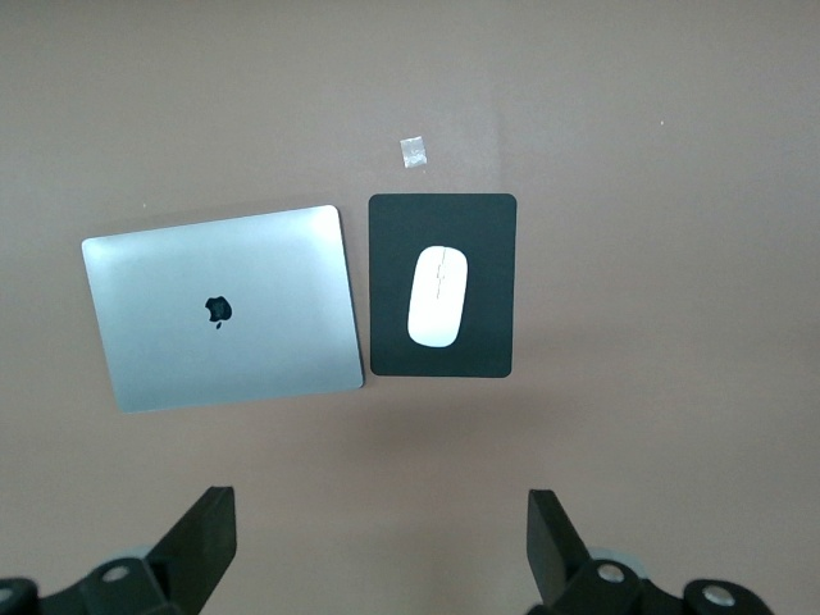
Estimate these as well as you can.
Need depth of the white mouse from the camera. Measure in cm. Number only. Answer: 55.7
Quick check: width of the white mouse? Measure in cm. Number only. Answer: 5.9
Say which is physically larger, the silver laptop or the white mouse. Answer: silver laptop
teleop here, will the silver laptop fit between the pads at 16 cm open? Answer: no
